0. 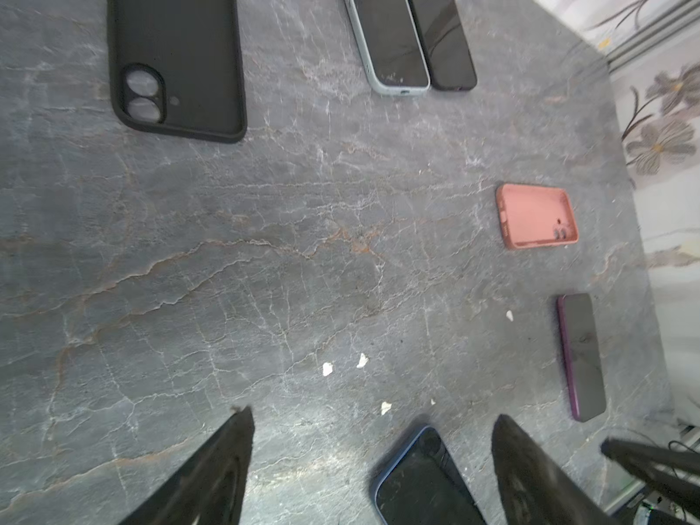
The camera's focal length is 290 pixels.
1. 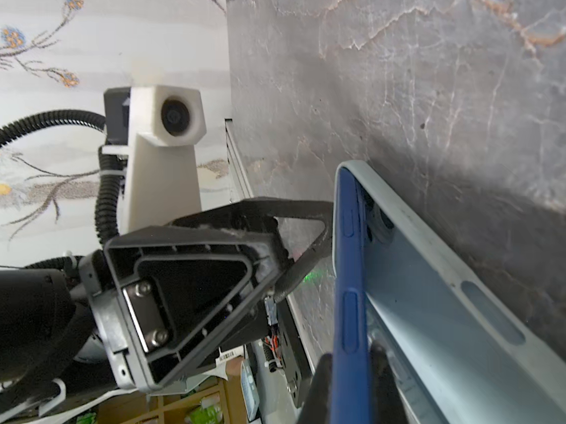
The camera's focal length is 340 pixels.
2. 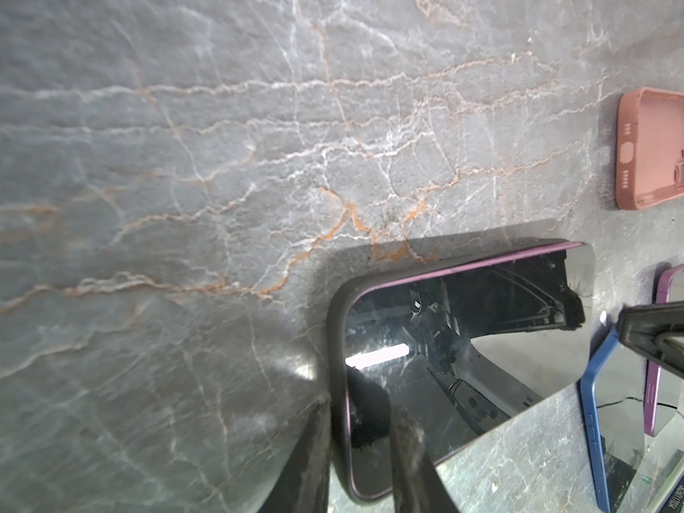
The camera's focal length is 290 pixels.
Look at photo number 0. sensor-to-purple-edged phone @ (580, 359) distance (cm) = 35.2
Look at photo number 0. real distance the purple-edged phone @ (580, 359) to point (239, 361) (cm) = 40.0
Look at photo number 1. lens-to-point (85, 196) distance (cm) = 63.7
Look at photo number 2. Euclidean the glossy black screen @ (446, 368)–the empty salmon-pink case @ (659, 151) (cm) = 26.0
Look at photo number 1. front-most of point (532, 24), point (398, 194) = point (532, 24)
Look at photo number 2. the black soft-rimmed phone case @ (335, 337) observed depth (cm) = 9.1
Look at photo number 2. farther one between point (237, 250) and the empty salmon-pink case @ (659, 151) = empty salmon-pink case @ (659, 151)
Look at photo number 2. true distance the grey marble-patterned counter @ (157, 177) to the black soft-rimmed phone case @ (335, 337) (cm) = 6.3
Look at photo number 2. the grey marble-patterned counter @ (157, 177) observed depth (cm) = 7.2
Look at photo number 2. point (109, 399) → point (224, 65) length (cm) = 8.3
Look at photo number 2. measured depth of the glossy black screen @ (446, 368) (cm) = 10.9
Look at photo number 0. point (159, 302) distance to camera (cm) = 18.5
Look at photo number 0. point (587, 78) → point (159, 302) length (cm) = 73.0
